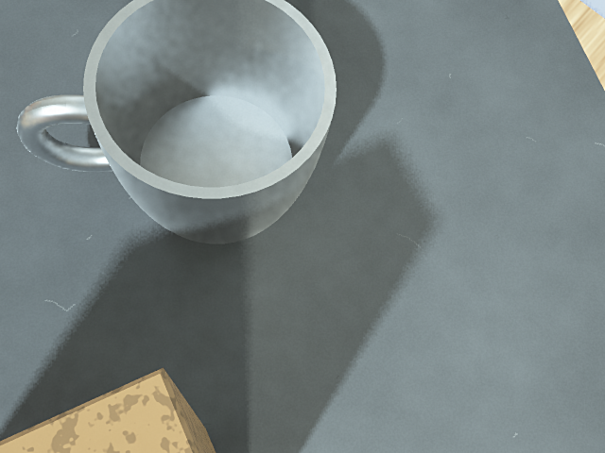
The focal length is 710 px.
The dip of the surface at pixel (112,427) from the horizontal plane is 0 deg.
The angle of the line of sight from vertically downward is 20 deg.
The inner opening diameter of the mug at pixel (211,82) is 0.08 m.
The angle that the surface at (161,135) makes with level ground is 0 deg.
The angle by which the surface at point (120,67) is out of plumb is 2 deg.
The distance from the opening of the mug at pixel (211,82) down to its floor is 0.07 m.
